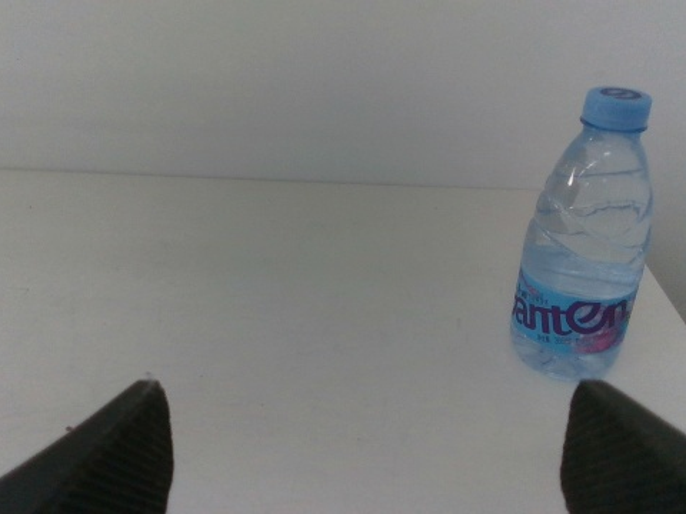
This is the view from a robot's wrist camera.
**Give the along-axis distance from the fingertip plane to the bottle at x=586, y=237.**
23.1cm ahead.

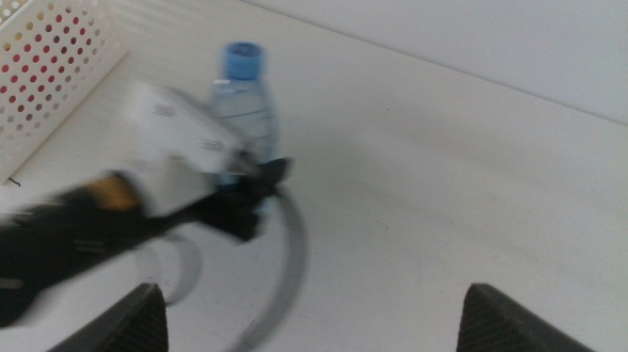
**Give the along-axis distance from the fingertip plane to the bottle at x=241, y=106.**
33.6cm ahead.

